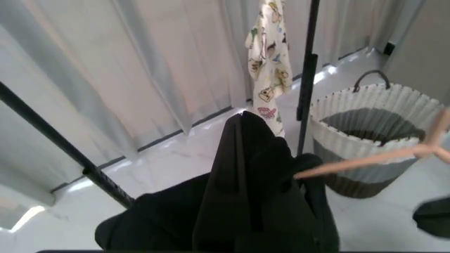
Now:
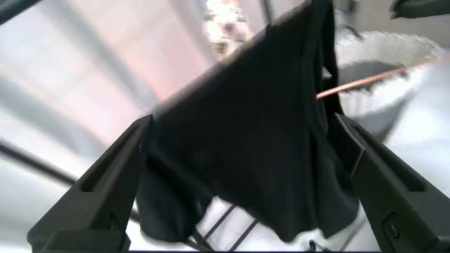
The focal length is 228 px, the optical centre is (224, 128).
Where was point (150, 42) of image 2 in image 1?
[182, 25]
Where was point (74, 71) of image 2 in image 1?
[101, 31]
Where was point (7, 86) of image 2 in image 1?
[31, 26]
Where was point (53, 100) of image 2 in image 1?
[71, 53]
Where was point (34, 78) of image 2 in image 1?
[60, 26]
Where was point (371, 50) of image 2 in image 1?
[395, 101]
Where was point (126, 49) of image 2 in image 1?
[157, 24]
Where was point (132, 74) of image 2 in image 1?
[155, 50]
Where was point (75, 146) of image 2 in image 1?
[79, 104]
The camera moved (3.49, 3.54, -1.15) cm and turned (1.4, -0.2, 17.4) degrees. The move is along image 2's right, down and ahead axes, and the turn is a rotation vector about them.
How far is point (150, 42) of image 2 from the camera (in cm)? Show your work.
In image 1: (182, 25)
Lens distortion: small
With the camera's turn undone = (182, 25) rotated by (-1.4, 0.2, -17.4) degrees = (155, 49)
Shift in y = 49 - 42 = 7 px, too small to triangulate
Depth by eye ≈ 120.3 cm
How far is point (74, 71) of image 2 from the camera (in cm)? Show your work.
In image 1: (101, 31)
Lens distortion: small
With the camera's turn undone = (101, 31) rotated by (-1.4, 0.2, -17.4) degrees = (81, 78)
Shift in x = 81 - 74 = 7 px, too small to triangulate
Depth by eye ≈ 105.3 cm
